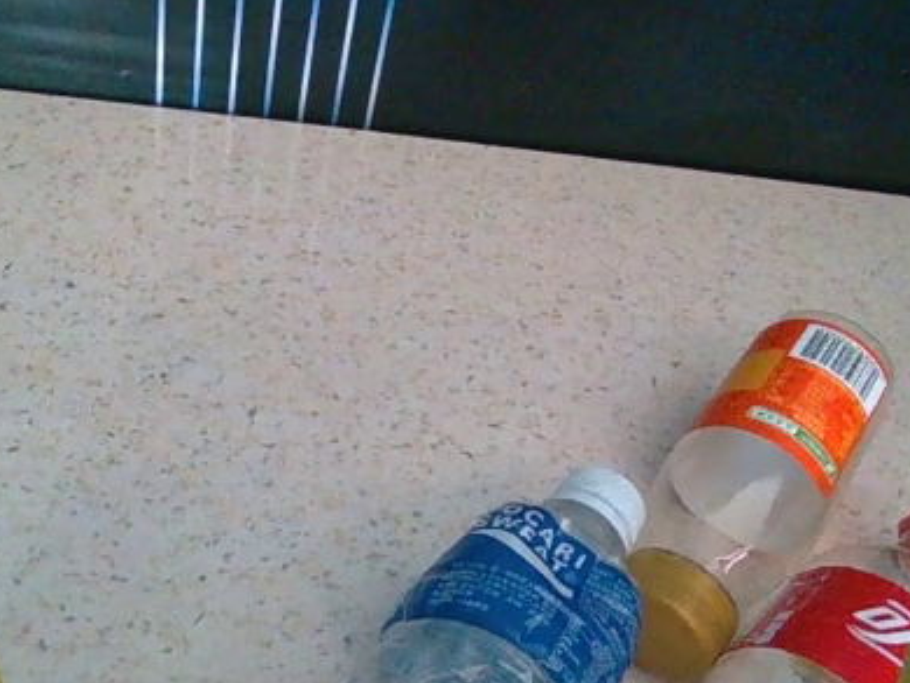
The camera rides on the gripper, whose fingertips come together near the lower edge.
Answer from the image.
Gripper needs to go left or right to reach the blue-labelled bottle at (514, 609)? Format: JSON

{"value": "right"}

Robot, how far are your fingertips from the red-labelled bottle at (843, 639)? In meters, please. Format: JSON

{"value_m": 0.196}

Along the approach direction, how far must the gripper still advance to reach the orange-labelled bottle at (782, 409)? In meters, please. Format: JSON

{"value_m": 0.206}

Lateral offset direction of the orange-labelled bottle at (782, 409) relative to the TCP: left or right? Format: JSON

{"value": "right"}

